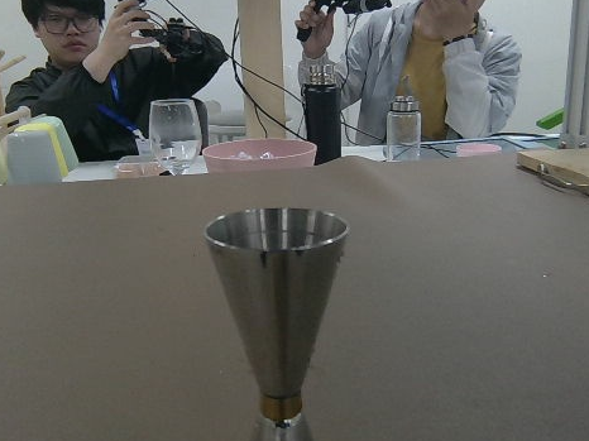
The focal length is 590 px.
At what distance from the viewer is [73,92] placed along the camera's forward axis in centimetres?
126.9

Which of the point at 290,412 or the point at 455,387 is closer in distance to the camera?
the point at 290,412

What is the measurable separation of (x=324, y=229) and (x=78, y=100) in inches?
47.39

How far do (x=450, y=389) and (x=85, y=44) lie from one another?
135.7cm

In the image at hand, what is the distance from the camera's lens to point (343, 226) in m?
0.197

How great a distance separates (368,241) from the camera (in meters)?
0.519

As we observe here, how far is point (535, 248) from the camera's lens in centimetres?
49.3

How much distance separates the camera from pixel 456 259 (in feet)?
1.554

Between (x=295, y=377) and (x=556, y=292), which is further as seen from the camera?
(x=556, y=292)

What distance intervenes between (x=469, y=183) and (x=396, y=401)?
0.454m

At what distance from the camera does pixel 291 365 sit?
195mm

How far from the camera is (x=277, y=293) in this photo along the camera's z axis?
0.585 ft

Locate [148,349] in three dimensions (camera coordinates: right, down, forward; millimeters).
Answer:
(-87, 77, 353)

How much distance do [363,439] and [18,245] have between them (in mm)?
399

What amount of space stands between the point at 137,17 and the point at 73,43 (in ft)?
0.780

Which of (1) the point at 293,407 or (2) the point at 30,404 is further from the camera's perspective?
(2) the point at 30,404

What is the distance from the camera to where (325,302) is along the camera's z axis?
194 mm

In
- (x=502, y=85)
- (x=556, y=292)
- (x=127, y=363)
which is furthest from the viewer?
(x=502, y=85)

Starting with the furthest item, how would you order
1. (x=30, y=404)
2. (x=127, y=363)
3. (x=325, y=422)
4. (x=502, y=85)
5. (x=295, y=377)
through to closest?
(x=502, y=85) → (x=127, y=363) → (x=30, y=404) → (x=325, y=422) → (x=295, y=377)

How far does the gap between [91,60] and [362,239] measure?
95.8 cm

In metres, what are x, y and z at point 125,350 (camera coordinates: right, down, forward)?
(-0.100, 0.077, 0.352)

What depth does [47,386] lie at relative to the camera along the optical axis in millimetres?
318

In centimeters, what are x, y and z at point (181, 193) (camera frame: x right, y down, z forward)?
(-13.5, -3.2, 70.0)
